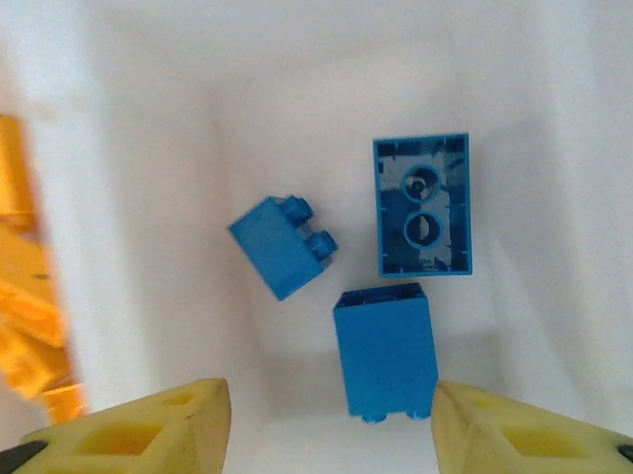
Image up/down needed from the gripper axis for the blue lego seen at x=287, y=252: up
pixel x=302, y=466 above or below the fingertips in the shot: below
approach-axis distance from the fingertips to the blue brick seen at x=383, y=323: 0.04 m
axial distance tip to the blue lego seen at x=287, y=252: 0.05 m
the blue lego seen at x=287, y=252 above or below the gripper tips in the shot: above
